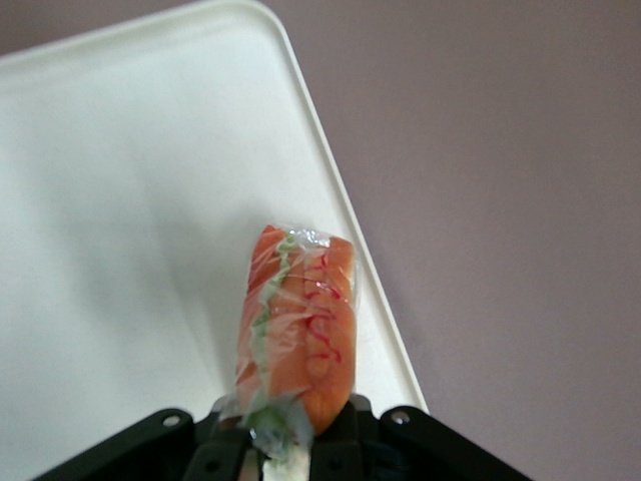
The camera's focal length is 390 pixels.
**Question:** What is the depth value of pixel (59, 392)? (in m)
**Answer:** 0.23 metres

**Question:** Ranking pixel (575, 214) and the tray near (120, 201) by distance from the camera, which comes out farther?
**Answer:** Pixel (575, 214)

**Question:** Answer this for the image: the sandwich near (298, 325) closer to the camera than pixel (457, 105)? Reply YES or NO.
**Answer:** YES

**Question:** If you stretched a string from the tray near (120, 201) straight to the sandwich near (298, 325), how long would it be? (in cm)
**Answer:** 16 centimetres

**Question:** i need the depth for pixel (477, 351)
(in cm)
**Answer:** 26 centimetres

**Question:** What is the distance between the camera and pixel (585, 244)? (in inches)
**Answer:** 11 inches

